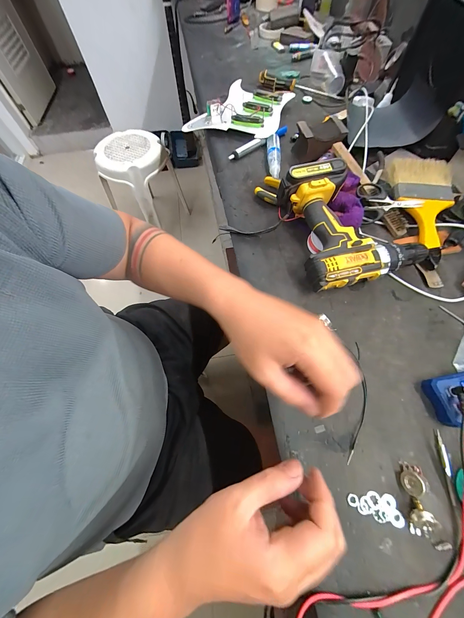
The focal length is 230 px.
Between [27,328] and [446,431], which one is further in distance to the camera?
[446,431]

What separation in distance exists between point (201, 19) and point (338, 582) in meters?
1.506

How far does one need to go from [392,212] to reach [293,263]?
212 millimetres

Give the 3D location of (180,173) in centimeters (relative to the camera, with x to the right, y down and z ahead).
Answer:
(-38.2, -100.3, 170.3)

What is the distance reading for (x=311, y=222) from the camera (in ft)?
1.267

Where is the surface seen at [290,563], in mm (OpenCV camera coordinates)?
(43, 188, 170)

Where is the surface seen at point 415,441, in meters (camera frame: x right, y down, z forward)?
(0.228, 0.164, 0.286)

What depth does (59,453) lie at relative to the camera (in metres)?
0.238

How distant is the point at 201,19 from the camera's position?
85.6 cm

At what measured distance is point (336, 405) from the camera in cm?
20.2

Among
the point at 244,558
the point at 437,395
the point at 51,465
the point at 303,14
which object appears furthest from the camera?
the point at 303,14

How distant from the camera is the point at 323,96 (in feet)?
2.138

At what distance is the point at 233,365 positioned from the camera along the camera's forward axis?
3.456 ft

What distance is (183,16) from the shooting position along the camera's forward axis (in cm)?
88.7

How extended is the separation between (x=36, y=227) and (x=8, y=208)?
2.6 cm

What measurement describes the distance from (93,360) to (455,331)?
518 mm

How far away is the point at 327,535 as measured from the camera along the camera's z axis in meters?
0.177

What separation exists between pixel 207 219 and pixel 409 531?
154.5cm

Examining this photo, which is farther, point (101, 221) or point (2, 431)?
point (101, 221)

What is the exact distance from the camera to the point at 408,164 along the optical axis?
0.432 meters

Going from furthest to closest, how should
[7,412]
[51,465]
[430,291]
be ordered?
1. [430,291]
2. [51,465]
3. [7,412]

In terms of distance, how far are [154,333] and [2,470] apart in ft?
1.104

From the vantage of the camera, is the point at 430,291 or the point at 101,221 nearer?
the point at 101,221
